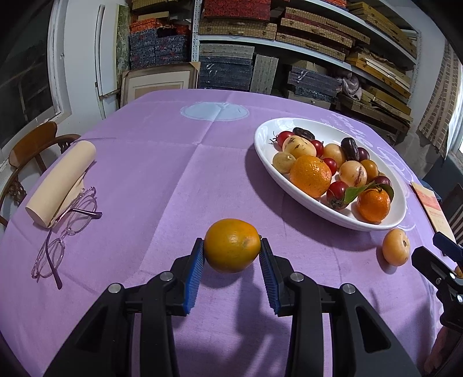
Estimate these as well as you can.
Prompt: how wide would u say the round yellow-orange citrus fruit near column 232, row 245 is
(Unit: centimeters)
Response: Around 3.6 centimeters.

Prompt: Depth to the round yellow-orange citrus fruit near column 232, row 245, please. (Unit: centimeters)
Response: Around 10.3 centimeters.

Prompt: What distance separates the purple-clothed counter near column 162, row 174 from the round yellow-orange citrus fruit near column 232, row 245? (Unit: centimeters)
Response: Around 15.3 centimeters.

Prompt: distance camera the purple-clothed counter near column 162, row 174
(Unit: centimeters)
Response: Around 21.3 centimeters.

